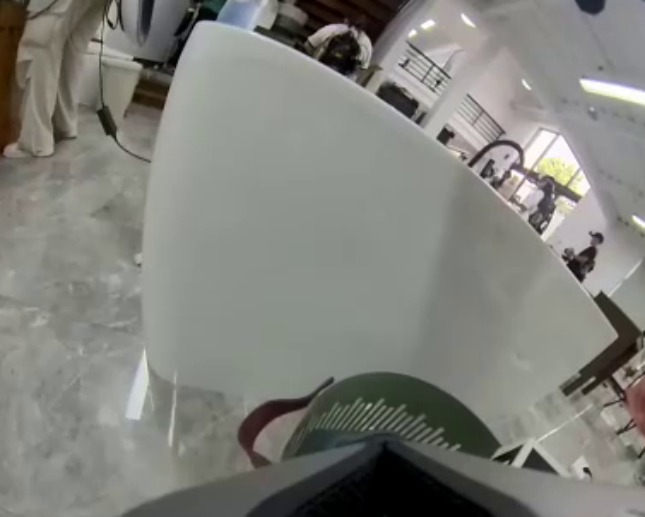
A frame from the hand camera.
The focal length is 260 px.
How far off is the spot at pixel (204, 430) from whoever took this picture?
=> approx. 0.408 m
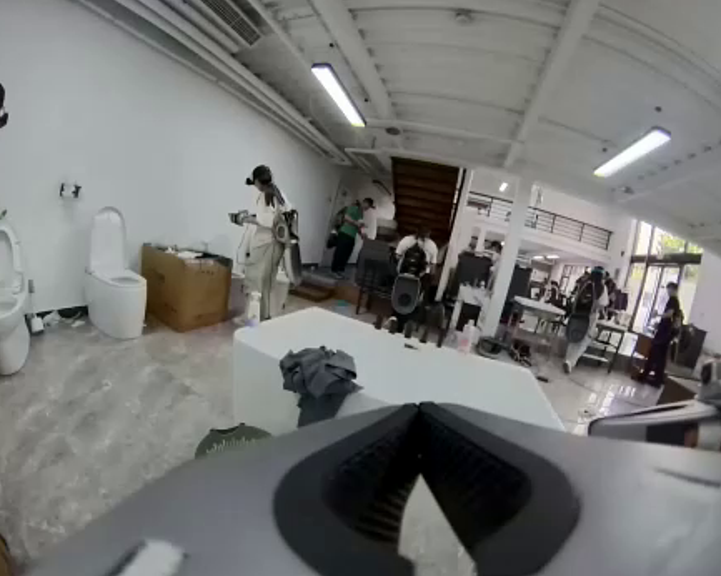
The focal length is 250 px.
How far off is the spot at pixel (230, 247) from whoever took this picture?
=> approx. 3.260 m
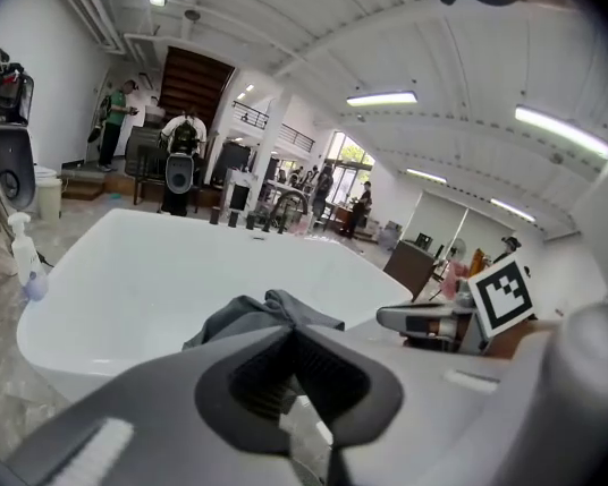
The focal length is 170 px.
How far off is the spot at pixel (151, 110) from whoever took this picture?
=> approx. 1.779 m
